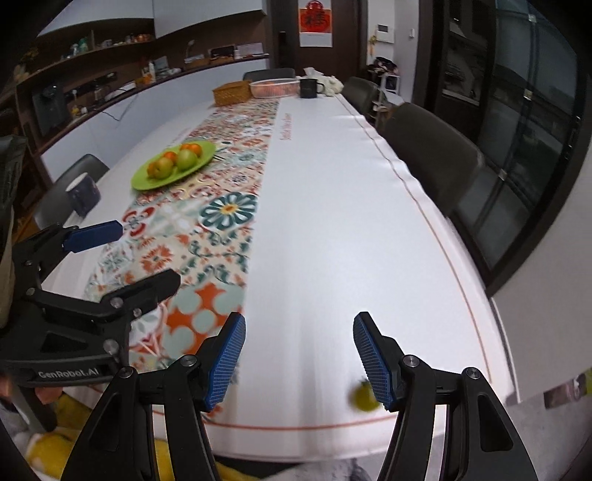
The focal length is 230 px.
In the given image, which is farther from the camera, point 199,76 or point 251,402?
point 199,76

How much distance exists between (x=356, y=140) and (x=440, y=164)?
23.1 cm

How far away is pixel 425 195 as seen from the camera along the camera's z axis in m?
0.35

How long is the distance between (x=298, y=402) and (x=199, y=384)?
136 mm

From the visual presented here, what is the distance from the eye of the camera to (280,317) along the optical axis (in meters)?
0.23

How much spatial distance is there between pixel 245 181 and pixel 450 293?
36.7 cm

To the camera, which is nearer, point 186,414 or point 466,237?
point 186,414

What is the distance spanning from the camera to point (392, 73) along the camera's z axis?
1484 millimetres

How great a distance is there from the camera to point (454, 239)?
0.921ft

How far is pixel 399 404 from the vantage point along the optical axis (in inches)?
2.47

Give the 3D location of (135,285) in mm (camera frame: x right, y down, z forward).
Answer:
(-87, 16, 98)

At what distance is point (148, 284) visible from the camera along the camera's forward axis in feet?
0.34

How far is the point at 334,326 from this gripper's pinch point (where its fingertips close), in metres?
0.10

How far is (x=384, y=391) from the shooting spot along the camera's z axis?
7.0 centimetres

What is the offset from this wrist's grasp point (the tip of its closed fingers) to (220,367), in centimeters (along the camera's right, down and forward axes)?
(-3.3, 0.9, -4.9)

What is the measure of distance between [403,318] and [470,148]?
320mm

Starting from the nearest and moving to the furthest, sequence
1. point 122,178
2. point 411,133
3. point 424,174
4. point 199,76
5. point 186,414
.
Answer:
point 186,414, point 424,174, point 411,133, point 122,178, point 199,76

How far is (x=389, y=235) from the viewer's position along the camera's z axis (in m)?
0.29

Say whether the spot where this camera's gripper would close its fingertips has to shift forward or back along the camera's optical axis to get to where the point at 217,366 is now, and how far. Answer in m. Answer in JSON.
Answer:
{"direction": "back", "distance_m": 0.052}

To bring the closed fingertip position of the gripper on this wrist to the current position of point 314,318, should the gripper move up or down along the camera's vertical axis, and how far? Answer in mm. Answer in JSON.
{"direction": "down", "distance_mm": 27}

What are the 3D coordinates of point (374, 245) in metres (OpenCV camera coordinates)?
(0.097, -0.012, 0.282)

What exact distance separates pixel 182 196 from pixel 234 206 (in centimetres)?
12.4

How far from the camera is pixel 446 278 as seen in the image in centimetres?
24.5

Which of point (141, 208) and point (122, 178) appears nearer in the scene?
point (141, 208)

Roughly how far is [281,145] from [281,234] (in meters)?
0.29

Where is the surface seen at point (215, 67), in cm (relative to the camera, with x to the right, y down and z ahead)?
(-74.1, -166.7, 141.6)

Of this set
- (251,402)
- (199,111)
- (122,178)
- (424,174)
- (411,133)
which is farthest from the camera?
(199,111)
